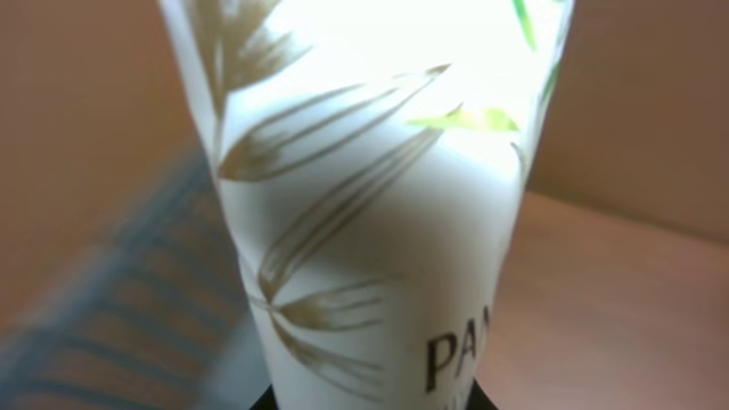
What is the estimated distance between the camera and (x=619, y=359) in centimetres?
46.6

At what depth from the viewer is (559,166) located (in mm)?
551

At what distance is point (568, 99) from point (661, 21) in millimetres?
119

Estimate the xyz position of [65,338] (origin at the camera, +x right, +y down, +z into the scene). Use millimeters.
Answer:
(-243, 107, 296)

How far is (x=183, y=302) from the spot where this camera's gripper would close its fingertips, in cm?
36.6

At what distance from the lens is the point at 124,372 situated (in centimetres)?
35.5

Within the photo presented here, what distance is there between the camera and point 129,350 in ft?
1.154

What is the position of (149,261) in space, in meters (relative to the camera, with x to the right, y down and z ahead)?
(-0.203, 0.052, 0.346)

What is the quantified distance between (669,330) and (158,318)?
61.6 cm

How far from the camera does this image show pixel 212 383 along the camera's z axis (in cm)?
46.2

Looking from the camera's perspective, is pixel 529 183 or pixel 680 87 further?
pixel 529 183

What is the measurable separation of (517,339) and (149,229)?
0.463 m

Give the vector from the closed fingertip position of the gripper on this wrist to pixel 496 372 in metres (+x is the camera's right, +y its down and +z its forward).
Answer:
(0.169, 0.182, 0.381)

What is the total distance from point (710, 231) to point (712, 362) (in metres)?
0.177

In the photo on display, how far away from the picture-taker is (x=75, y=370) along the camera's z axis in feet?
1.017

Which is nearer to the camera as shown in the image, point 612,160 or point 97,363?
point 97,363

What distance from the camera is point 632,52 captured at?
393mm

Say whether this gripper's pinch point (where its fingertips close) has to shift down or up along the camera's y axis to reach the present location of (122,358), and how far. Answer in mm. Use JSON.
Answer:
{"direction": "down", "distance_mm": 111}

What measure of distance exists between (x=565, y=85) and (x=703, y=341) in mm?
368

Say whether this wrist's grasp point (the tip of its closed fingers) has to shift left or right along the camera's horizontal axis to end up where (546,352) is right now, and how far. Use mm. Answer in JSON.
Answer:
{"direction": "right", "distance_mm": 238}

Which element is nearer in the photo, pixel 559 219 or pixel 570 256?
pixel 570 256

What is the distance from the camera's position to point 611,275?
0.530 m

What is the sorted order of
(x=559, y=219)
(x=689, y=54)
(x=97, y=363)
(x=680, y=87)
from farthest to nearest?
1. (x=559, y=219)
2. (x=680, y=87)
3. (x=689, y=54)
4. (x=97, y=363)

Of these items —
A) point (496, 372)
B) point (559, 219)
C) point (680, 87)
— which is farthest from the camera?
point (559, 219)

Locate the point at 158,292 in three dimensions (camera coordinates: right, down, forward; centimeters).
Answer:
(-20.5, 8.5, 36.4)

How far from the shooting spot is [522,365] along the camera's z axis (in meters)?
0.477

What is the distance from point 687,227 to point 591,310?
0.188m
